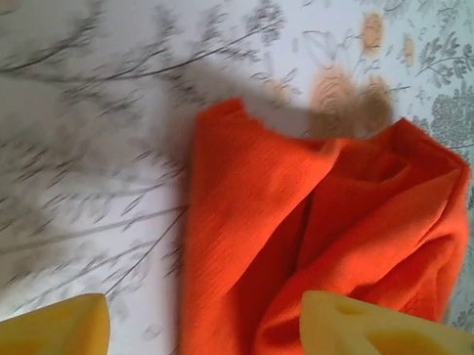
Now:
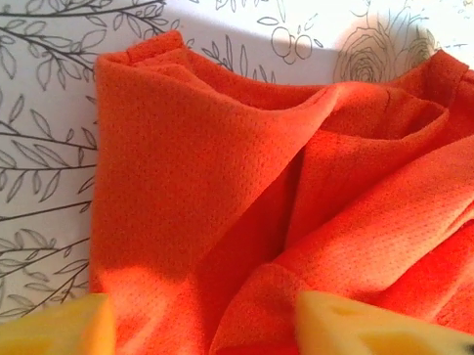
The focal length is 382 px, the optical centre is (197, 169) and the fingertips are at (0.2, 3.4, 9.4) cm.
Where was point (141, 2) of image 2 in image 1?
[170, 66]
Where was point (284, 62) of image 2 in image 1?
[272, 107]
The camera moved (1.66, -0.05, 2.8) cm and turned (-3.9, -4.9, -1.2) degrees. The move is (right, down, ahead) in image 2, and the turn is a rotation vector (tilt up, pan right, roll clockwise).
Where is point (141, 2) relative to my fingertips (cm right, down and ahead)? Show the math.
Match in image 1: (170, 66)
Lens distortion: small
With the camera's turn undone = (170, 66) rotated by (3.9, 4.9, 1.2) degrees = (205, 38)
Shift in x = 205 - 141 = 64 px
Pixels from centre = 205 - 197 = 8 px
Depth = (focal length * move right - pixels from centre * move ahead) / shift = (382 * 1.66 - 8 * 2.8) / 64 = (634.12 - 22.4) / 64 = 611.72 / 64 = 9.6 cm
Right of the camera = (x - centre x) * depth / focal length = (141 - 197) * 9.6 / 382 = -1.4 cm
Down from the camera = (y - centre y) * depth / focal length = (2 - 169) * 9.6 / 382 = -4.2 cm
Offset = (right, down, depth) - fingertips = (-1.4, -4.2, 9.6) - (0.2, 3.4, 9.4) = (-1.6, -7.6, 0.2) cm
Between the fingers? no
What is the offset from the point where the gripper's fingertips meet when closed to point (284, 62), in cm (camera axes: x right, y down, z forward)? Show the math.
Match in image 1: (272, 107)
Lens distortion: small
With the camera's turn undone = (272, 107) rotated by (3.9, 4.9, 1.2) degrees = (309, 80)
Shift in x = 309 - 284 = 25 px
Pixels from centre = 309 - 197 = 112 px
Depth = (focal length * move right - pixels from centre * move ahead) / shift = (382 * 1.66 - 112 * 2.8) / 25 = (634.12 - 313.6) / 25 = 320.52 / 25 = 12.8 cm
Right of the camera = (x - centre x) * depth / focal length = (284 - 197) * 12.8 / 382 = 2.9 cm
Down from the camera = (y - centre y) * depth / focal length = (62 - 169) * 12.8 / 382 = -3.6 cm
Offset = (right, down, depth) - fingertips = (2.9, -3.6, 12.8) - (0.2, 3.4, 9.4) = (2.7, -7.0, 3.4) cm
Between the fingers? no
